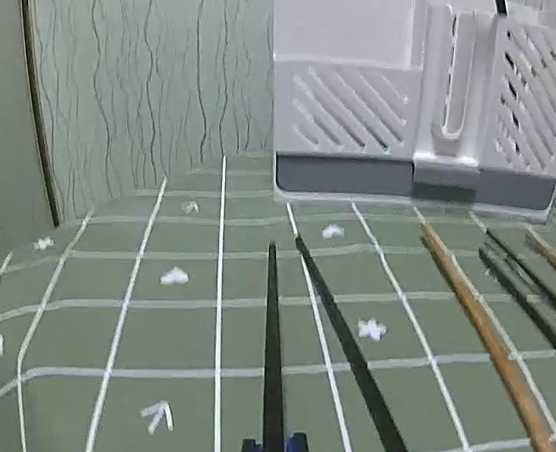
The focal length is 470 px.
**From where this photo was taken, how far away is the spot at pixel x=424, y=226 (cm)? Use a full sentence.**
From where the picture was taken, the spot at pixel x=424, y=226 is about 32.8 centimetres away.

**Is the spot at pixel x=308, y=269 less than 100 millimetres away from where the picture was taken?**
no

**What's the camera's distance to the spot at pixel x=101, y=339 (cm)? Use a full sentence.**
Along the camera's viewing axis, the spot at pixel x=101, y=339 is 20.7 centimetres out.

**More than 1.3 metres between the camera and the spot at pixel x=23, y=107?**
no

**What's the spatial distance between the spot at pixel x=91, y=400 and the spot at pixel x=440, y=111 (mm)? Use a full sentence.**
The actual distance between the spot at pixel x=91, y=400 and the spot at pixel x=440, y=111 is close to 297 millimetres.

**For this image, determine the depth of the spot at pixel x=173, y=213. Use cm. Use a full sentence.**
The distance between the lens and the spot at pixel x=173, y=213 is 33.3 centimetres.

